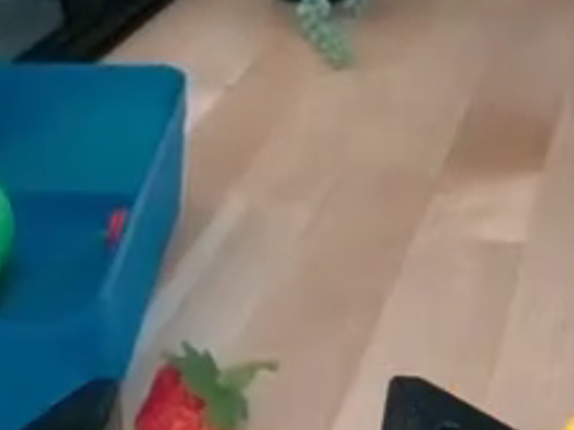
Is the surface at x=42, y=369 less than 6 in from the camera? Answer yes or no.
no
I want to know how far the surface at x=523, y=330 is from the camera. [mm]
Depth: 338 mm.
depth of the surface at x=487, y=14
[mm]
It's roughly 610 mm from the lens.
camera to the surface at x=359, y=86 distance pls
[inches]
It's roughly 20.5 in from the lens.
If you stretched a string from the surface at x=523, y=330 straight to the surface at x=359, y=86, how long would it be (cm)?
About 22.6 cm apart.
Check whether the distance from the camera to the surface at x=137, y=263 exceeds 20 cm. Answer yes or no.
yes
